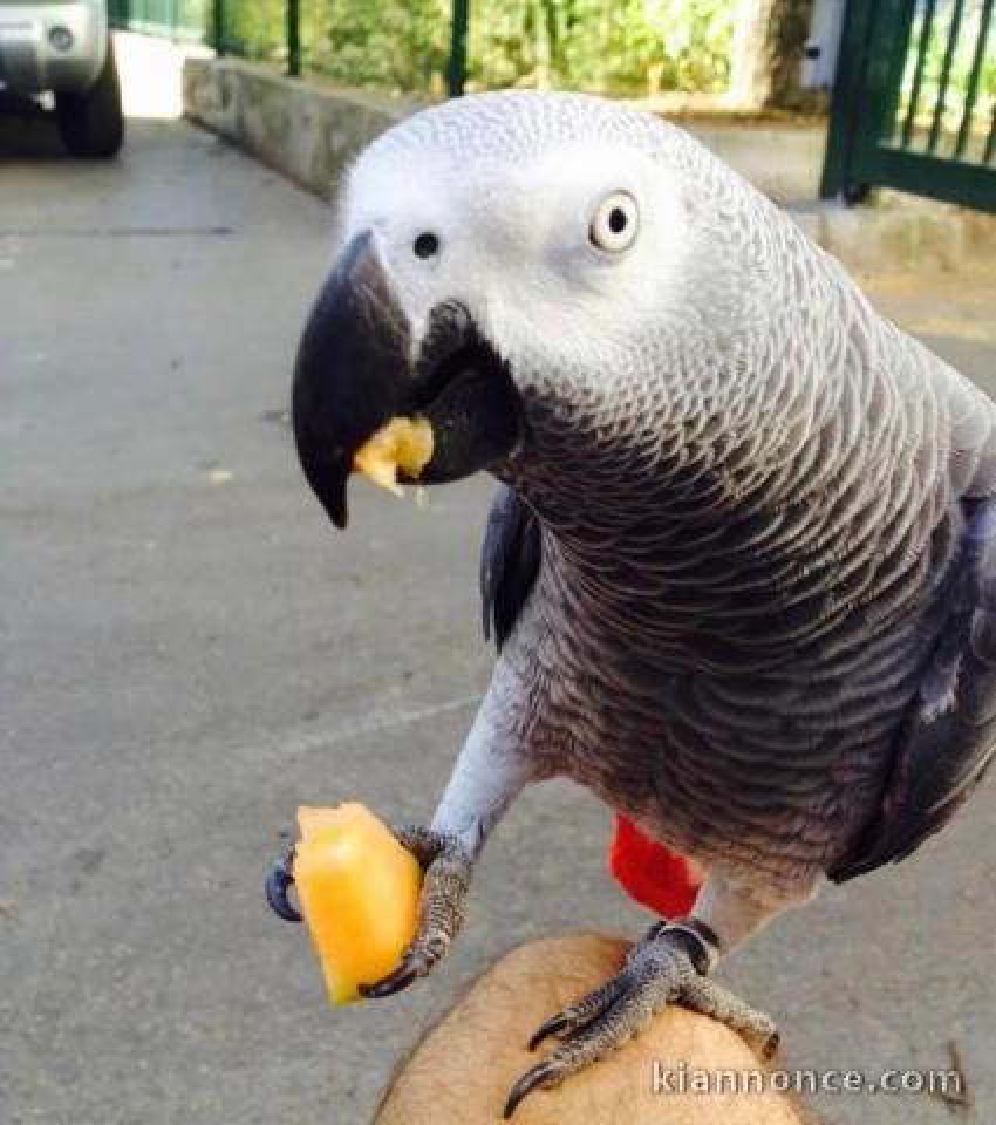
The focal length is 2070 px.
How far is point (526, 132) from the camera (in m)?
0.327
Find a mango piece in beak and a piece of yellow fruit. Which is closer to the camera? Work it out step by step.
Mango piece in beak: pixel (397, 453), depth ≈ 33.5 cm
Piece of yellow fruit: pixel (355, 894), depth ≈ 40.6 cm
Compare the depths: 33.5 < 40.6
Closer: mango piece in beak
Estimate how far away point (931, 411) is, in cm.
39.6
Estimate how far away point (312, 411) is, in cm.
33.5
